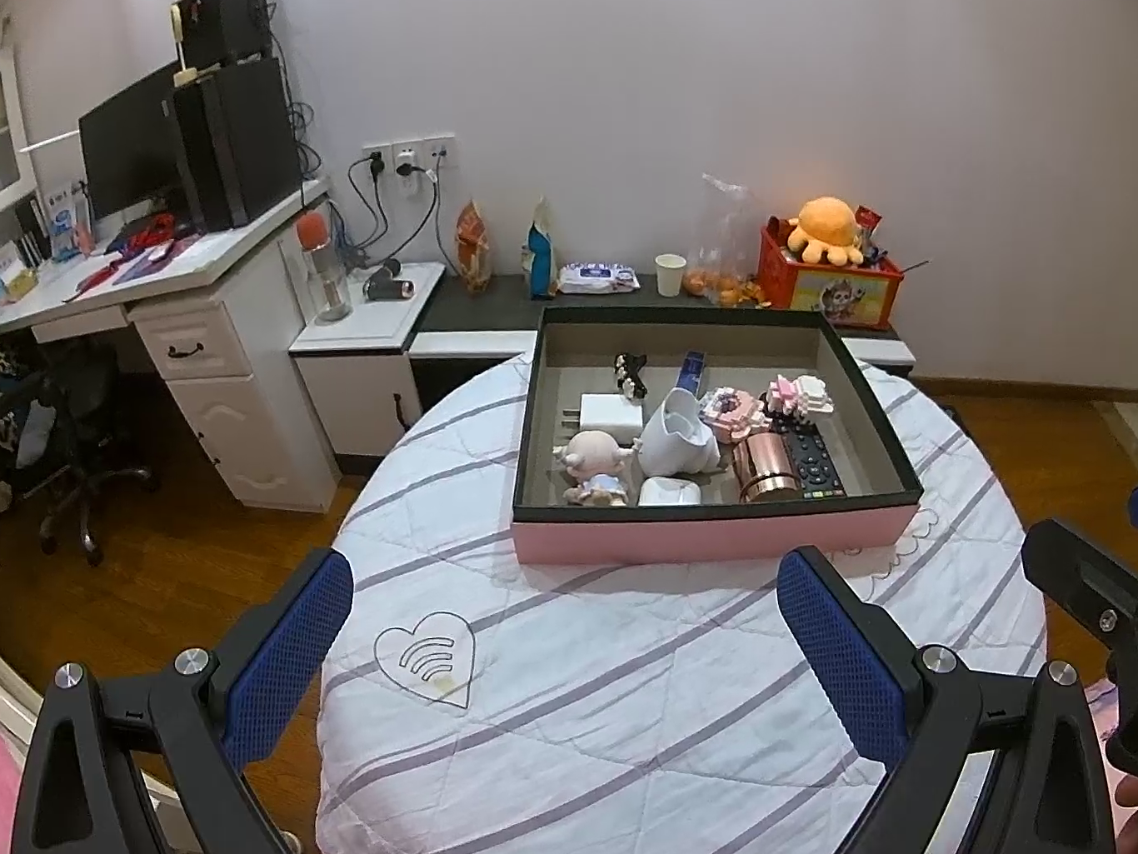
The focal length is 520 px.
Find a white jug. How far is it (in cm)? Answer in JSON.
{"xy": [681, 434], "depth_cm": 33.9}
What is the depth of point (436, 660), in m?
0.277
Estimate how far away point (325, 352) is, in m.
1.075
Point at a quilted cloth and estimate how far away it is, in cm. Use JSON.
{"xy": [656, 730], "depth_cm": 24.0}
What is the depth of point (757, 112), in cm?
100.9
